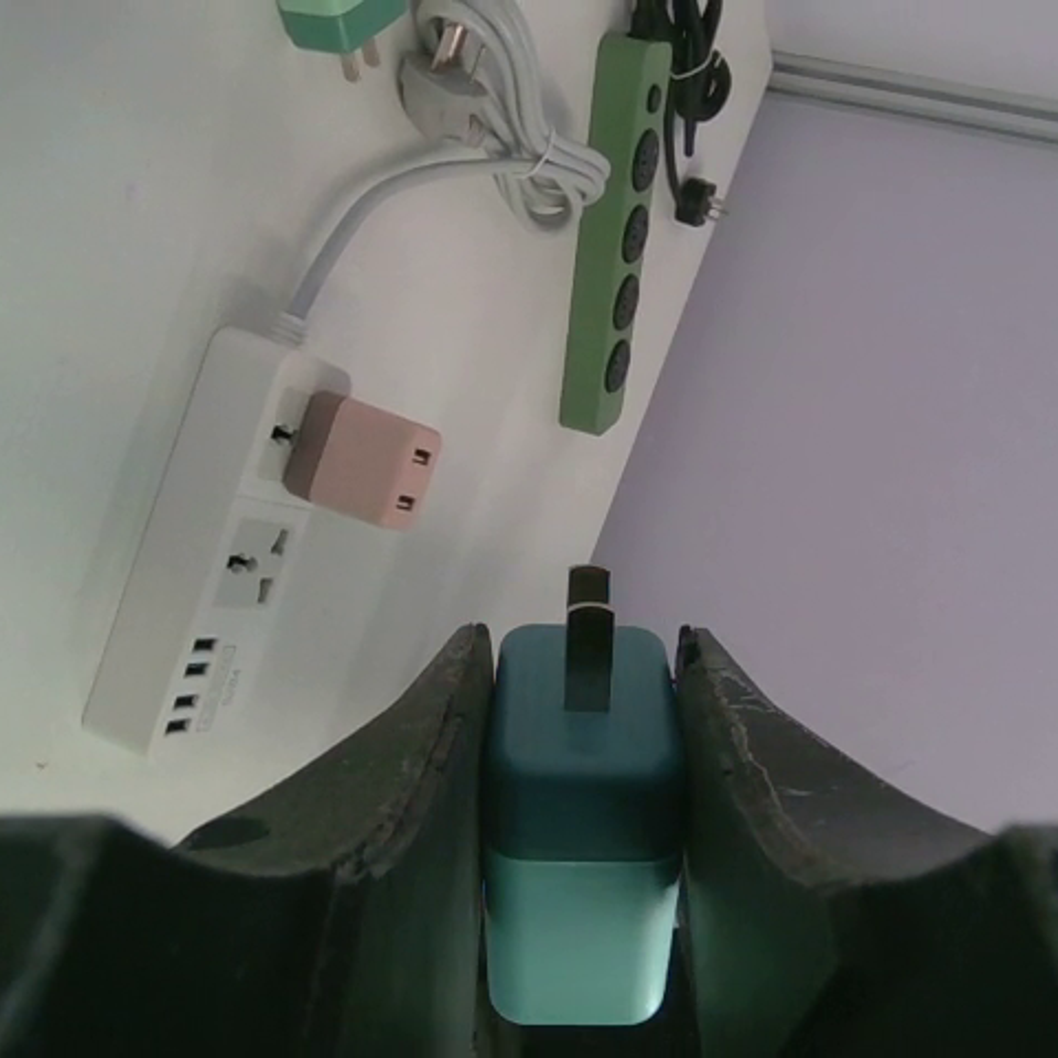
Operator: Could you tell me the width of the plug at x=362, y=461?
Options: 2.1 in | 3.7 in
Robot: 2.1 in
